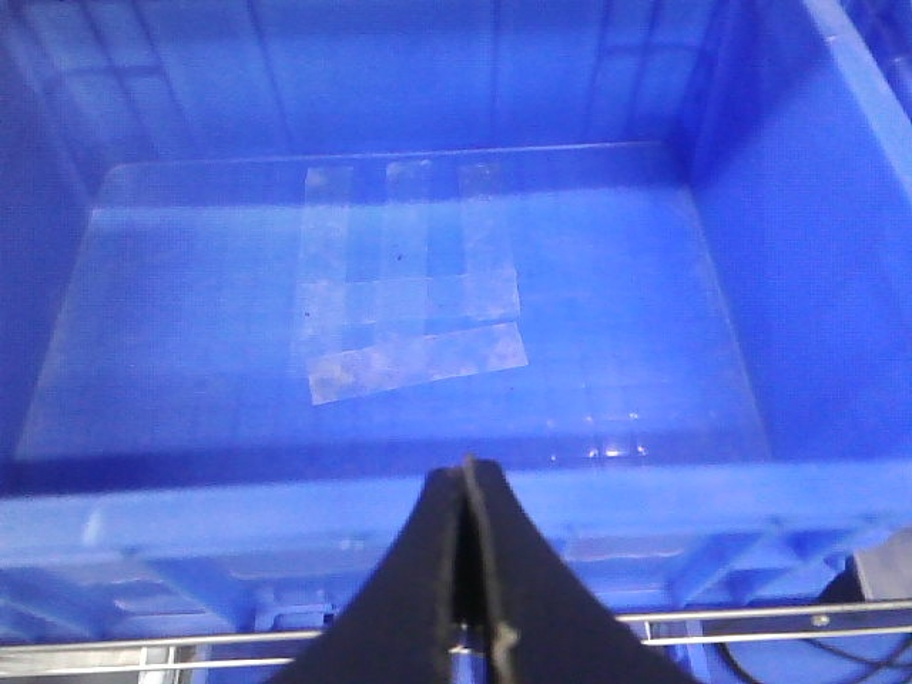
Measured sideways from the fingers, the position of the crate at x=334, y=248 is 3.0 inches to the left.
